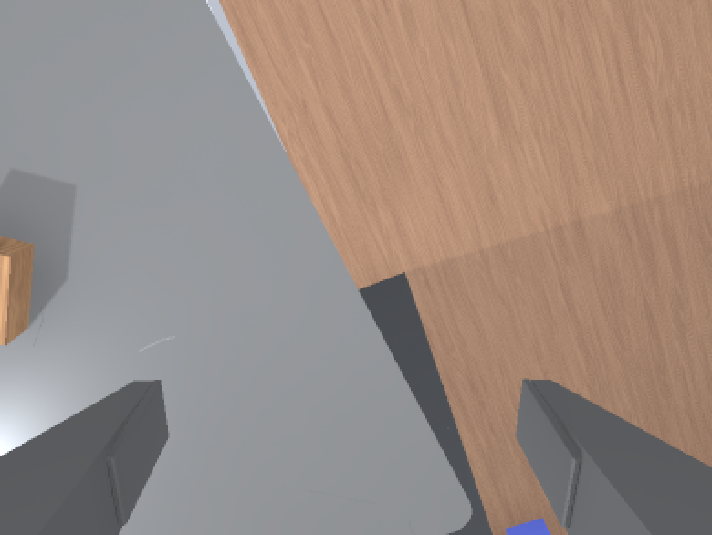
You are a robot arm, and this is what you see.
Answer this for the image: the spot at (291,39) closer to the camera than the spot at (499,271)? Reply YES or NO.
YES.

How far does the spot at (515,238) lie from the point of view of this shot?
1101 mm.

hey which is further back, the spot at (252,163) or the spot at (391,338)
The spot at (391,338).

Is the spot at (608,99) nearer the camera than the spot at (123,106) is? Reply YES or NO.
NO.

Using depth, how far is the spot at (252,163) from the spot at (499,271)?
984 mm.

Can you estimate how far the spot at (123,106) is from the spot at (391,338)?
718 mm.

